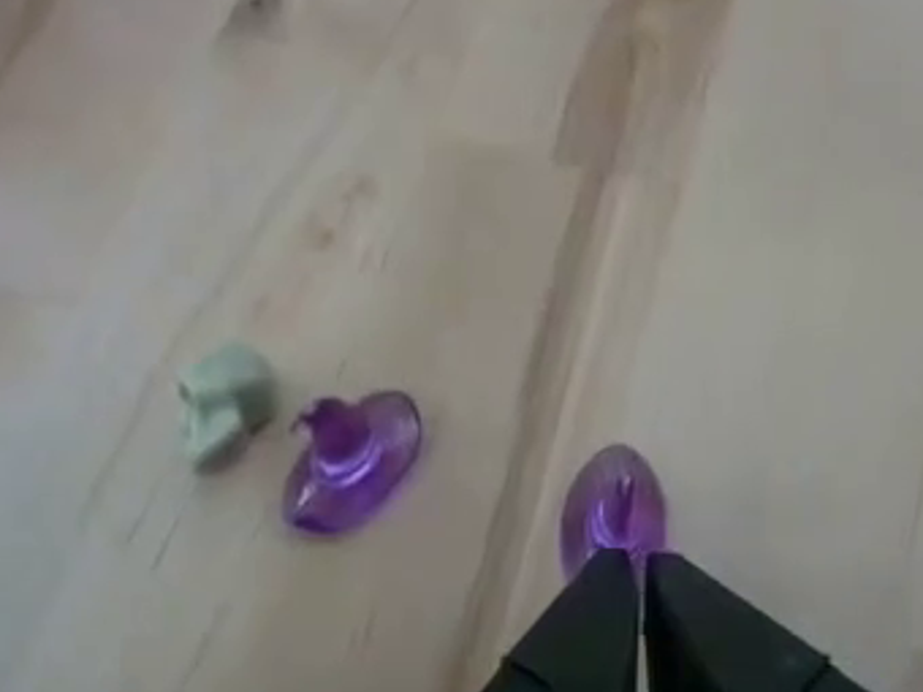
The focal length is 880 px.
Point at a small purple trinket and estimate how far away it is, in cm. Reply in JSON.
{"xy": [612, 508], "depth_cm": 12.6}
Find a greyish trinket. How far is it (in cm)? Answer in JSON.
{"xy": [229, 405], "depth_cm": 12.2}
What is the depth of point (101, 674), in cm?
11.8
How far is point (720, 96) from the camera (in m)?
0.15
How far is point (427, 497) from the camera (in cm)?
12.7
